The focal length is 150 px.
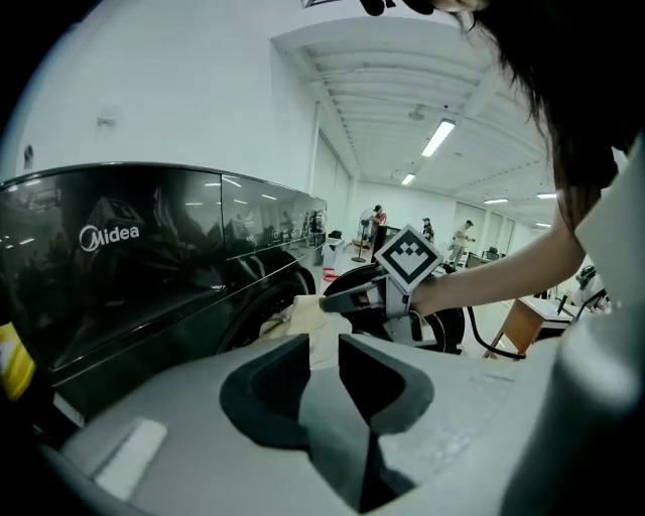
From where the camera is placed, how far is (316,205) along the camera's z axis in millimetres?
364

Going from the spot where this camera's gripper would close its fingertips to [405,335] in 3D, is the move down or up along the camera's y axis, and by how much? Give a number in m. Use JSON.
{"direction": "down", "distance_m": 0.046}

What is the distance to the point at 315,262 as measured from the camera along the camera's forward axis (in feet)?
1.408

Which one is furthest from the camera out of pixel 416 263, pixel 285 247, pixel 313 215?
pixel 313 215

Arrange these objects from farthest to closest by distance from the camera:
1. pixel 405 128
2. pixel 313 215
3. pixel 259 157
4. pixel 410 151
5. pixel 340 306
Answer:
pixel 410 151
pixel 405 128
pixel 259 157
pixel 313 215
pixel 340 306

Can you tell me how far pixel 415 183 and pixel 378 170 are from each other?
4.720ft

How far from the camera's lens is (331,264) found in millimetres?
1528

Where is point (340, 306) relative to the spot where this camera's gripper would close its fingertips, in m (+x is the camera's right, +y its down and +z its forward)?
(0.015, 0.015, 0.109)

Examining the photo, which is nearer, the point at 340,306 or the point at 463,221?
the point at 340,306

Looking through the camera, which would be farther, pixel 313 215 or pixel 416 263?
pixel 313 215

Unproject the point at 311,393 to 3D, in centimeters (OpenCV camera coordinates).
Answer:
(-6.1, 64.4, 59.8)

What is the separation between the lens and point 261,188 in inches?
6.92

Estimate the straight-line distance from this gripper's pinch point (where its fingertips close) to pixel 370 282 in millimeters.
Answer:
112

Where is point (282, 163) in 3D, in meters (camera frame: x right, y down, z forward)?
(-0.395, -0.923, 1.268)

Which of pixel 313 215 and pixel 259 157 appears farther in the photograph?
pixel 259 157

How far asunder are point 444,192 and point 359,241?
3516mm

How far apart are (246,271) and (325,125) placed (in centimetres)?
285.5

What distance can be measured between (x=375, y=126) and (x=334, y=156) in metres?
1.079

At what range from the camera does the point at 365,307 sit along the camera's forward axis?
20.6cm

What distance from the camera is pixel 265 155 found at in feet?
3.413

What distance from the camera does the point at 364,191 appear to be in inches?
201.73

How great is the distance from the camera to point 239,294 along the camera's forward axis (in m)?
0.173

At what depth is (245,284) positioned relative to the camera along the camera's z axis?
180 mm

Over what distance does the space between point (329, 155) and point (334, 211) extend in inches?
53.22

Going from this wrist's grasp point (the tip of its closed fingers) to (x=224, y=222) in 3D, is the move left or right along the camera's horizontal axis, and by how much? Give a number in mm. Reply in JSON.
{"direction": "left", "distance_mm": 110}

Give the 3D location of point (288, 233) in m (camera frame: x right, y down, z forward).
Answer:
(-0.062, -0.048, 0.257)

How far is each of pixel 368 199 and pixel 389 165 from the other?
147.1cm
